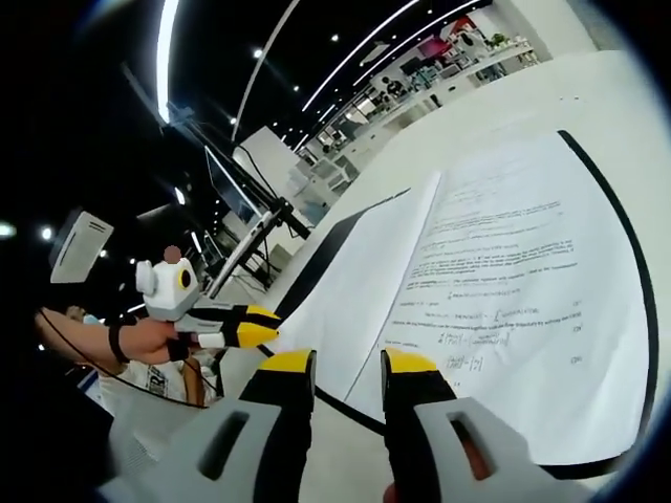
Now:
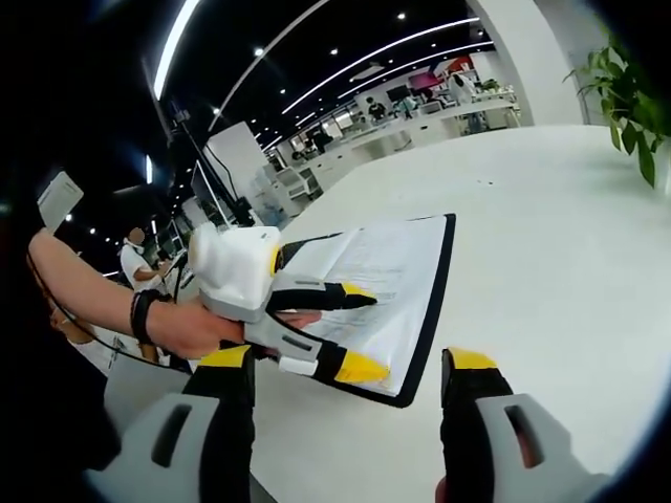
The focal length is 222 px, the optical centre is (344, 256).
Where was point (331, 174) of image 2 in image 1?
[369, 153]
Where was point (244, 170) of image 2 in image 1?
[278, 172]
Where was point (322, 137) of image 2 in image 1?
[349, 125]
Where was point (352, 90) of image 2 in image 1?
[365, 74]
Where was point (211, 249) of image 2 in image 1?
moved
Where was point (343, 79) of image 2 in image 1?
[353, 64]
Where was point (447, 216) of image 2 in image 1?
[560, 133]
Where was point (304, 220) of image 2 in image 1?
[354, 193]
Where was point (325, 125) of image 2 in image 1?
[348, 115]
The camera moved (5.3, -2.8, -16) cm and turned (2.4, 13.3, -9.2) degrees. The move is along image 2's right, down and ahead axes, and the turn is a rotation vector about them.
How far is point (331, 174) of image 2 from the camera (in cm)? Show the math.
Same point in image 1: (369, 153)
Lens distortion: too large to triangulate
Estimated depth ≈ 281.6 cm
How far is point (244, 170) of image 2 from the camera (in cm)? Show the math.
Same point in image 1: (278, 172)
Lens distortion: too large to triangulate
Estimated depth ≈ 400.0 cm
